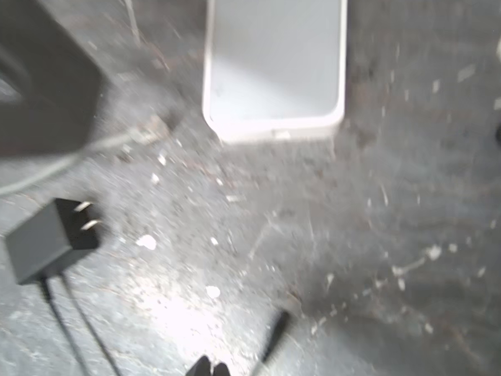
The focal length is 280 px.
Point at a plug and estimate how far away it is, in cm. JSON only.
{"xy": [280, 320], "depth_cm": 15.3}
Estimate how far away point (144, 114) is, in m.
0.189
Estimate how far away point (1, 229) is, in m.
0.223
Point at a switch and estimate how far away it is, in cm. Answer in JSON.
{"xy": [277, 49], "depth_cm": 14.1}
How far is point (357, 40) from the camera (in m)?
0.151
